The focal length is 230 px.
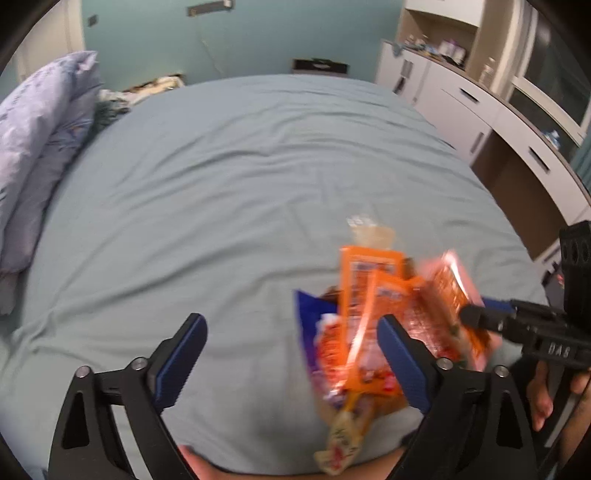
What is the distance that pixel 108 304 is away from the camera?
9.73 inches

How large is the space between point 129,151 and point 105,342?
472 millimetres

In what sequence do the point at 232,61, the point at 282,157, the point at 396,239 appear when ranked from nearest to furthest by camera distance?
the point at 396,239 < the point at 282,157 < the point at 232,61

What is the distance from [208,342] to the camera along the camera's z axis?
24.4cm

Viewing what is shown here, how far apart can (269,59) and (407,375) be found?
189.7 cm

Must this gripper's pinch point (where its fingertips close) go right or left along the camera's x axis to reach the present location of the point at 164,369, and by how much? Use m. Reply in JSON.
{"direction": "left", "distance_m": 0.044}

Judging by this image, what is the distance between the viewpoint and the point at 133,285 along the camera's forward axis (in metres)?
0.266

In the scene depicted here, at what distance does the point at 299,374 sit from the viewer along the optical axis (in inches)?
9.19

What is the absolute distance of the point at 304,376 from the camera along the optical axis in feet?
0.764

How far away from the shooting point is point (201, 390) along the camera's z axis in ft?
0.696

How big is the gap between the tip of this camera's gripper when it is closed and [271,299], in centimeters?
15.3

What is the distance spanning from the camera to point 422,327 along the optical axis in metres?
0.182

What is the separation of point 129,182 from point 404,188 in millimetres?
566

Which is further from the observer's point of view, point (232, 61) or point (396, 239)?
point (232, 61)

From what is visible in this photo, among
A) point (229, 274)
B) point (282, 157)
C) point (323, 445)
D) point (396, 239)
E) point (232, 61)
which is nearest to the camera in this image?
point (323, 445)

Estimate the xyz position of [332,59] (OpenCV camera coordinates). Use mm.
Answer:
(310, -1494, 1297)

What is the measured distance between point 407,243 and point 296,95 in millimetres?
590

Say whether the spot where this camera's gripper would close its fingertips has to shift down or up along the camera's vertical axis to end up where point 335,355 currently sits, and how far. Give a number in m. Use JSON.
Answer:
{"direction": "down", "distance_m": 0.056}

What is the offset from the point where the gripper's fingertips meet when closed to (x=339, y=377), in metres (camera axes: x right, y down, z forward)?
(0.039, 0.070, 0.035)

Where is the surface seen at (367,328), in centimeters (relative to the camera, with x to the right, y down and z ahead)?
(6.5, 6.7, 18.4)

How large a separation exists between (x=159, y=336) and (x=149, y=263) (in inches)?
4.31

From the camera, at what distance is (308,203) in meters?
0.366

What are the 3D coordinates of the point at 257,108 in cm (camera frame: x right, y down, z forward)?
(-9.8, -40.3, 54.7)

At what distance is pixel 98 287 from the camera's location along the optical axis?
0.256m

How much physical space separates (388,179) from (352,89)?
0.549 metres

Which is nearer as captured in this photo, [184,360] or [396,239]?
[184,360]

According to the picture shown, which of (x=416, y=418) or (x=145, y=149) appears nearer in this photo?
(x=416, y=418)
